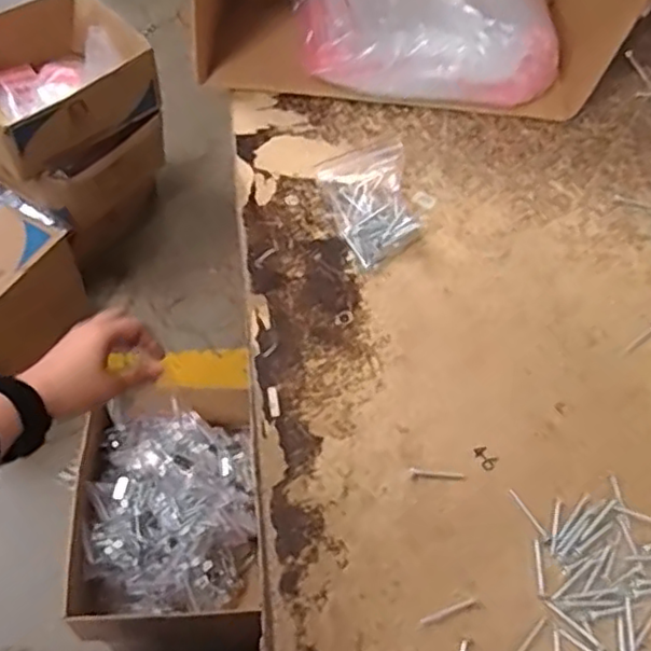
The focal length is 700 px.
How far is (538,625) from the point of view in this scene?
0.365m

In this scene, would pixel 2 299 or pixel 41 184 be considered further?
pixel 41 184

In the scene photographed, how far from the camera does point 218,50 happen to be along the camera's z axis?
64.1 centimetres

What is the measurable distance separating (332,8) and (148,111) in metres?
0.850

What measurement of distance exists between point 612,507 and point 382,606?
14.7 centimetres

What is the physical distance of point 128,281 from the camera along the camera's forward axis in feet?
4.667

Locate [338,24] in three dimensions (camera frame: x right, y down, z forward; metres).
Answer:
(0.010, -0.228, 0.529)

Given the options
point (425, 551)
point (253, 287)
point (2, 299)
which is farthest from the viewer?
point (2, 299)

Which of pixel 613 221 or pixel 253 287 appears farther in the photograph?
pixel 613 221

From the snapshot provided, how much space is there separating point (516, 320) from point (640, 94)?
30.3 centimetres

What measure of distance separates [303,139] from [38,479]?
899mm

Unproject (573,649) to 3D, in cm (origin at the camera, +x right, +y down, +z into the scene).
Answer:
(12.8, 16.7, 36.1)

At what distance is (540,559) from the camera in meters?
0.385

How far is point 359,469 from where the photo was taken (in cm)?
40.3

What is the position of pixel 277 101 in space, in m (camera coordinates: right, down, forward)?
(-0.040, -0.184, 0.573)

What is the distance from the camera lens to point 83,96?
1171 mm

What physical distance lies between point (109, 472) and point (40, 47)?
2.808 feet

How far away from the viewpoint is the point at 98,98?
47.24 inches

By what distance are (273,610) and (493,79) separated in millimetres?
429

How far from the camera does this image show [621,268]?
51.4cm

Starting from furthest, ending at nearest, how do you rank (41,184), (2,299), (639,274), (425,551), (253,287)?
1. (41,184)
2. (2,299)
3. (639,274)
4. (253,287)
5. (425,551)

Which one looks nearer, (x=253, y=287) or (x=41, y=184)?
(x=253, y=287)

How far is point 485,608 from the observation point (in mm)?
368
